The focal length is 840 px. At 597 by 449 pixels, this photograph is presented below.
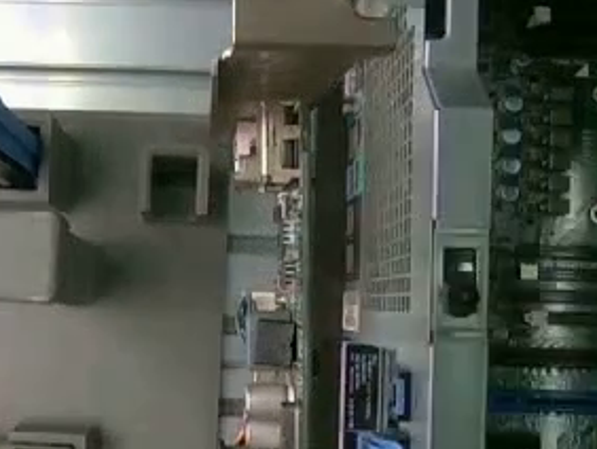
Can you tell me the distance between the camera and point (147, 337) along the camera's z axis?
391mm

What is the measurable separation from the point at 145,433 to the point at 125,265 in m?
0.080

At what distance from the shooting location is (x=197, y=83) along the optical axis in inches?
16.15

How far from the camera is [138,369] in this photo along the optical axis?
38.9cm

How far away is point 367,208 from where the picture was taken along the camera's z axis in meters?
0.345

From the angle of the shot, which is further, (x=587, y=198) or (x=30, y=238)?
(x=587, y=198)

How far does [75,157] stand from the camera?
396mm

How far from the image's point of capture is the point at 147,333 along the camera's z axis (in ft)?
1.282

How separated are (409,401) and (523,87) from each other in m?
0.200

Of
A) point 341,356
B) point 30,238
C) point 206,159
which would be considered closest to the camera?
point 30,238

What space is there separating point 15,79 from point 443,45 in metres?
0.228

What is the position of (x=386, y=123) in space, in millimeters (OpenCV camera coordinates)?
(31, -36, 316)

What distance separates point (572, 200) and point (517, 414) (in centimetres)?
10.3

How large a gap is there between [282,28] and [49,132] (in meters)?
0.257

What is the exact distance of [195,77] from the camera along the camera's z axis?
0.410 meters

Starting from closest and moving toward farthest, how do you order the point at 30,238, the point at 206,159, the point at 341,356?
the point at 30,238, the point at 206,159, the point at 341,356

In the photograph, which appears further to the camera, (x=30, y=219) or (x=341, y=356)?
(x=341, y=356)

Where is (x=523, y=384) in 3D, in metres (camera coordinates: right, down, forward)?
(0.104, 0.075, 0.392)

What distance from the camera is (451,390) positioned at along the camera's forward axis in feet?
0.784

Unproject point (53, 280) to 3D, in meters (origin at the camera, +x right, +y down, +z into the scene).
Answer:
(-0.076, 0.017, 0.254)

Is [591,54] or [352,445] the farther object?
[591,54]

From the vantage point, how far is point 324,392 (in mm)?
384

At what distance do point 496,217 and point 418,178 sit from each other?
0.147m
